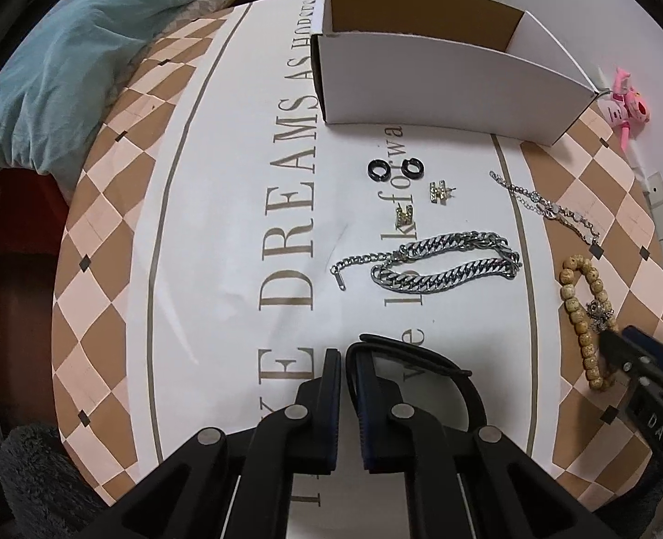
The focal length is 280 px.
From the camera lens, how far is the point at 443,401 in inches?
4.78

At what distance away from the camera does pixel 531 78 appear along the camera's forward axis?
0.102m

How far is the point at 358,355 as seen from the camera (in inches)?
4.71

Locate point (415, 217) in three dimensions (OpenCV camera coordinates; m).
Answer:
(0.045, -0.029, 0.147)

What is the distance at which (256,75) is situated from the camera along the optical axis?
0.611ft

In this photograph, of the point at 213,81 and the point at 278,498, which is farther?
the point at 213,81

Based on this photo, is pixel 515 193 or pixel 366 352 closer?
pixel 366 352

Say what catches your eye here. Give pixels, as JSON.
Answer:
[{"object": "black band", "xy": [435, 374]}]

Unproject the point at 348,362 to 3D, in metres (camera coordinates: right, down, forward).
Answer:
(0.008, 0.042, 0.122)

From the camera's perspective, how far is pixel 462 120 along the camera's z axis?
0.153 m

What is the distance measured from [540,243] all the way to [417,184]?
0.086 metres

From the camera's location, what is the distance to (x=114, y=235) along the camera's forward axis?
15.8 centimetres

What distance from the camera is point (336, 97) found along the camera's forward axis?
0.144 metres

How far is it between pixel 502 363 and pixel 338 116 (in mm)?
175

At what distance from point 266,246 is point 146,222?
93mm

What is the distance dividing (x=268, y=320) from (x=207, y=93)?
0.635ft

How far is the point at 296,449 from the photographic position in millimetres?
64
